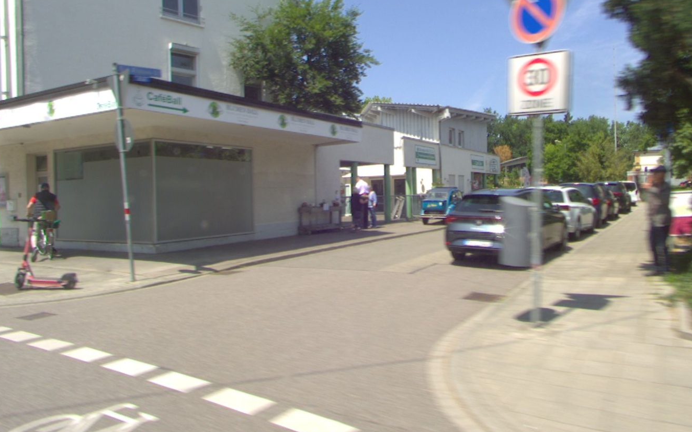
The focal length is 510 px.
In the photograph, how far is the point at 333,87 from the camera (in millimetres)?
20636

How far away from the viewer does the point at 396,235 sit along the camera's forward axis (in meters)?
17.4

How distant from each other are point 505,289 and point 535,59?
12.1 feet

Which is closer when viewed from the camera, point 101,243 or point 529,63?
point 529,63

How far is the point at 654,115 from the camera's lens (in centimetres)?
742

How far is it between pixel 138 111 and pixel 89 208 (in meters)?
4.99

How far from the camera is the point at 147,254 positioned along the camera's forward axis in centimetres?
1266

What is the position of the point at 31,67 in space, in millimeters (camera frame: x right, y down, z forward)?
(-9779, -4459, 16118)

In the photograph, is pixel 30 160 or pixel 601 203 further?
pixel 601 203

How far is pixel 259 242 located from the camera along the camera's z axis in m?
15.4

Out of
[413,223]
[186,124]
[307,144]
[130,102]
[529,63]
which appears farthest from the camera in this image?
[413,223]

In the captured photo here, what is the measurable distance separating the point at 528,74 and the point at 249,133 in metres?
10.4

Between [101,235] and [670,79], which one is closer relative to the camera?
[670,79]

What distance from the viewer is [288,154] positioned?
1694cm

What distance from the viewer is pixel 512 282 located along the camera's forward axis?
27.3 feet

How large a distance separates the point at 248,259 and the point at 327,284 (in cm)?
382

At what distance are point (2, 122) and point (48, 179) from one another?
12.2ft

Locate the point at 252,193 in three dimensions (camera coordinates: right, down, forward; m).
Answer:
(-2.79, -0.65, 15.50)

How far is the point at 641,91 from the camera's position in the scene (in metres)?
7.36

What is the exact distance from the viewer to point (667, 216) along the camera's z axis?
6971 millimetres

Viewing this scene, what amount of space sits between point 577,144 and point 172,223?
52557 mm

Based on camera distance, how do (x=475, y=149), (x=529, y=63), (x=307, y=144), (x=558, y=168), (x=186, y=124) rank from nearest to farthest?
1. (x=529, y=63)
2. (x=186, y=124)
3. (x=307, y=144)
4. (x=475, y=149)
5. (x=558, y=168)

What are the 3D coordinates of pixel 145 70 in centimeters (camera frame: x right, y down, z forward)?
(-371, -259, 955)
